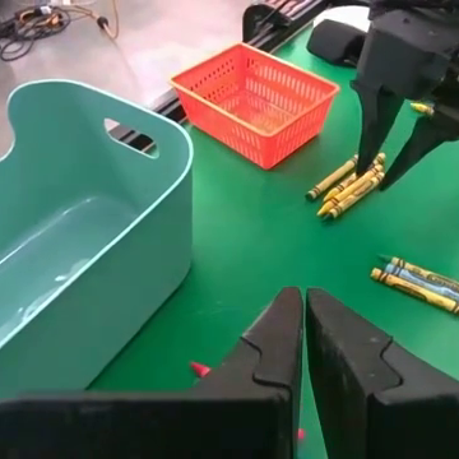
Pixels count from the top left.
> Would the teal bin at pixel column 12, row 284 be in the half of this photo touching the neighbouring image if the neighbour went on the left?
Yes.
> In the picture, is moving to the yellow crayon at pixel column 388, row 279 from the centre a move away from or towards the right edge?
Towards.
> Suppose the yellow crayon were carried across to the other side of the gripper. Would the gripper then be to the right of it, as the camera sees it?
Yes.
